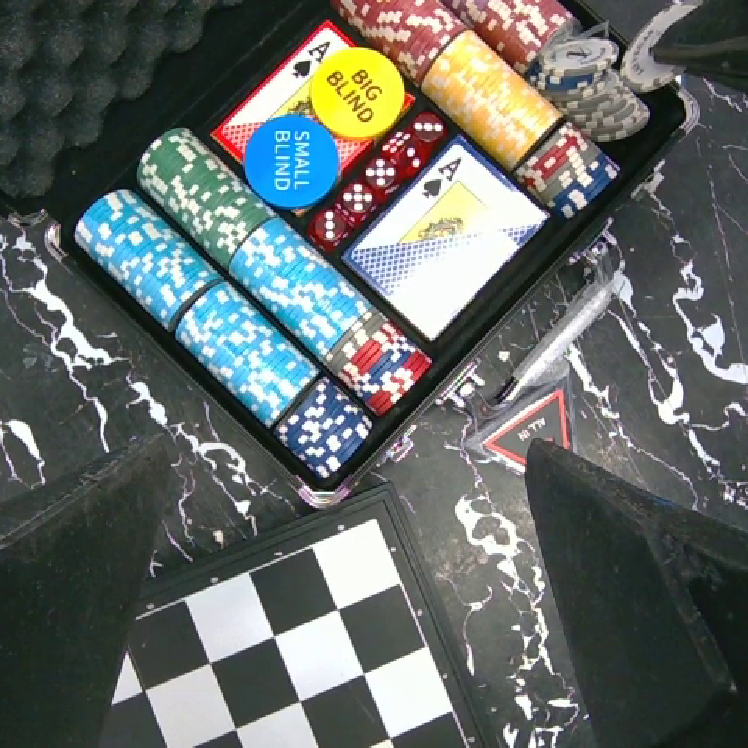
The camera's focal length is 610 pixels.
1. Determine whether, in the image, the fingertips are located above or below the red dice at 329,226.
below
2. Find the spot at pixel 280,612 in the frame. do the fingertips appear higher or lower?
higher
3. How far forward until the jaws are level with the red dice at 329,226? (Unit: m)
0.188 m
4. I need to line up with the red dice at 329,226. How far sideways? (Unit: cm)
1.2 cm left
